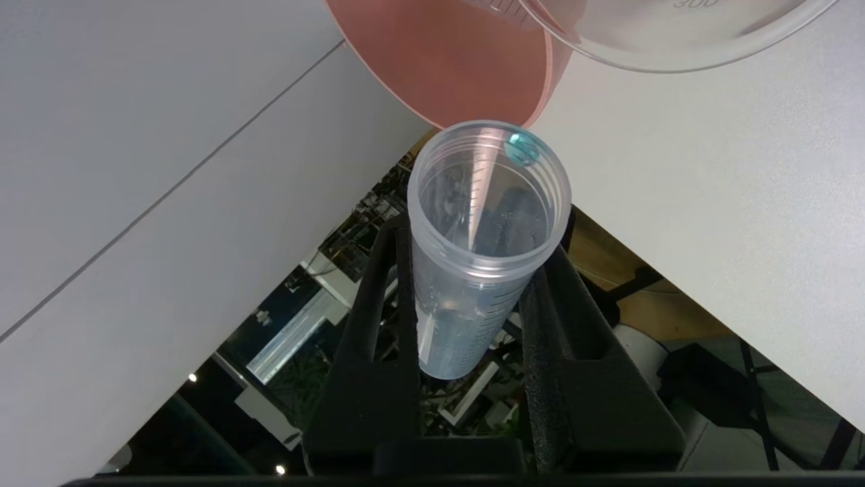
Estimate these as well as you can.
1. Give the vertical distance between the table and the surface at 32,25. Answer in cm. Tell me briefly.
It's 20.2 centimeters up.
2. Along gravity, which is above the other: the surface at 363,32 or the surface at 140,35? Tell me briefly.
The surface at 140,35 is higher.
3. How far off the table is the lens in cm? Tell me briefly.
The camera is at 20.2 centimeters.
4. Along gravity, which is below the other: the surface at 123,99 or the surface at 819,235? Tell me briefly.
It's the surface at 819,235.
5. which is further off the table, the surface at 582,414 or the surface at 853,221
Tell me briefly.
The surface at 582,414 is higher.
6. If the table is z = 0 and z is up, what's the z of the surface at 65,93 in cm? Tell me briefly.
Its height is 21.6 centimeters.
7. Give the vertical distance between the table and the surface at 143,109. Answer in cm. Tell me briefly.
It's 19.3 centimeters up.
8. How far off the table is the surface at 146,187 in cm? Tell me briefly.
Its height is 23.2 centimeters.
